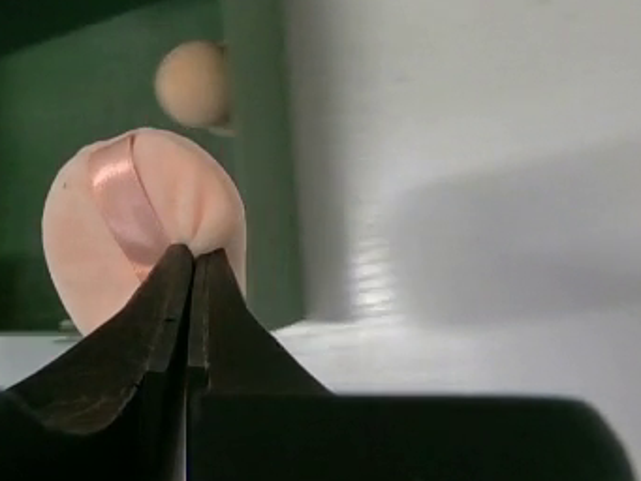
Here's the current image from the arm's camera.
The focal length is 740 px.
| real distance point (572, 213) to point (217, 446) | 25.7 cm |
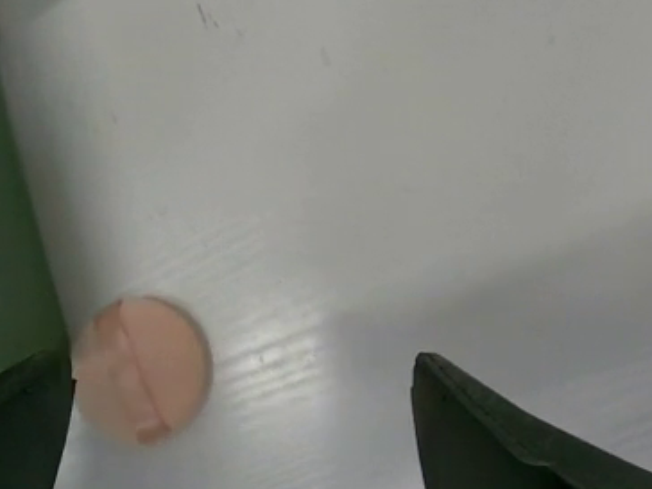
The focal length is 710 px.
| real distance point (380, 81) to point (58, 393) | 18.4 cm |
